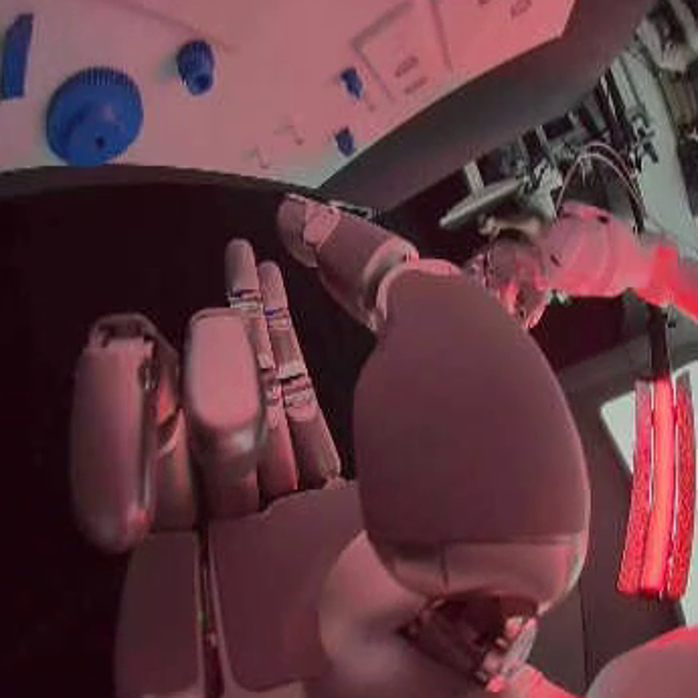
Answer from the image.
Operator: What is the Euclidean distance between point (x=308, y=150) and point (x=415, y=132)?
(A) 168 cm
(B) 37 cm
(C) 17 cm
(D) 79 cm
Robot: (C) 17 cm
Operator: Which object, point (x=308, y=150) or point (x=440, y=47), has more distance to the camera?
(A) point (x=440, y=47)
(B) point (x=308, y=150)
Robot: (B) point (x=308, y=150)
Operator: Length of the straight line joining point (x=219, y=128) and point (x=383, y=77)?
(A) 15 cm
(B) 7 cm
Robot: (A) 15 cm
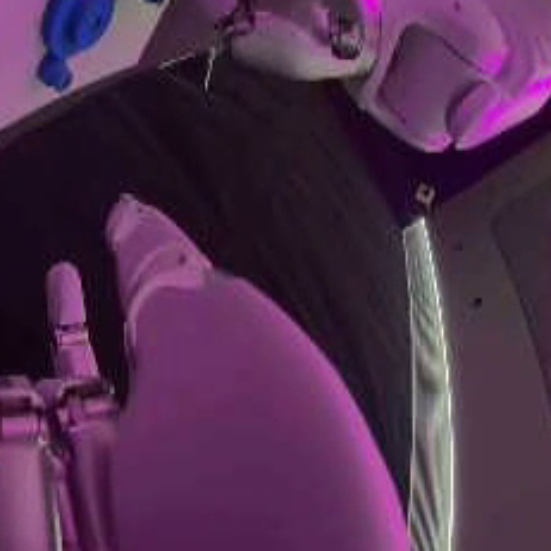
Operator: What is the Euclidean distance between point (x=196, y=141) and point (x=363, y=177)?
(A) 315 cm
(B) 163 cm
Robot: (B) 163 cm
Operator: Which object, point (x=84, y=48) or point (x=363, y=177), has more distance to the camera?
(A) point (x=363, y=177)
(B) point (x=84, y=48)
Robot: (A) point (x=363, y=177)
Operator: Length of the straight line joining point (x=84, y=48) and point (x=373, y=373)?
(A) 147 cm
(B) 90 cm
Robot: (A) 147 cm
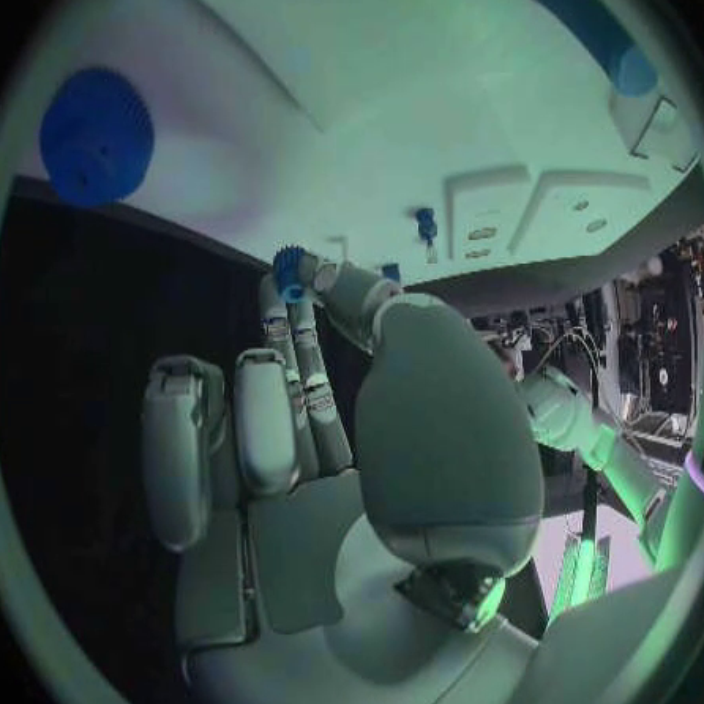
Operator: What is the Euclidean distance between point (x=308, y=158) and point (x=248, y=141)? In cm, please. No need to be exact.
Robot: 3 cm
Operator: Length of the straight line joining point (x=370, y=179) and point (x=482, y=164)?
(A) 5 cm
(B) 7 cm
Robot: (B) 7 cm
